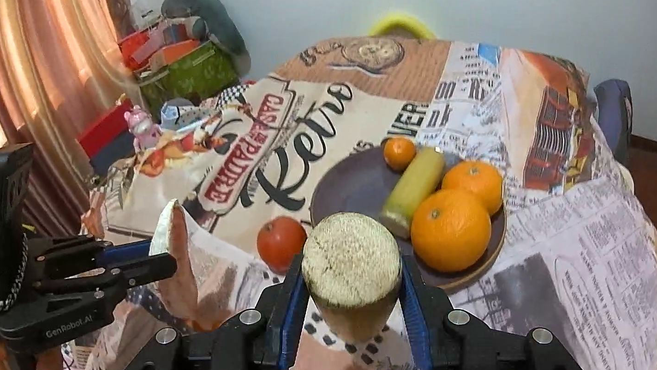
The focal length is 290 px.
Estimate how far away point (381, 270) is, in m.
0.09
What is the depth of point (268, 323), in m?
0.08
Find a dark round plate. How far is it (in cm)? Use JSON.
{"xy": [346, 184], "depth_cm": 31.2}
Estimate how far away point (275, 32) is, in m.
1.32
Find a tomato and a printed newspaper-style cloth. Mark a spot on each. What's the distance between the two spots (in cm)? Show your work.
Tomato: pixel (281, 242), depth ≈ 23.9 cm
Printed newspaper-style cloth: pixel (590, 258), depth ≈ 20.0 cm
Gap in the image plane ≈ 29.4 cm
Depth gap = 23.9 - 20.0 = 3.9 cm
Total distance = √(gap in the image plane² + depth gap²) = √(29.4² + 3.9²) = 29.7 cm
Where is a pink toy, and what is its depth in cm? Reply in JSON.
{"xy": [145, 129], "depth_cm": 78.0}
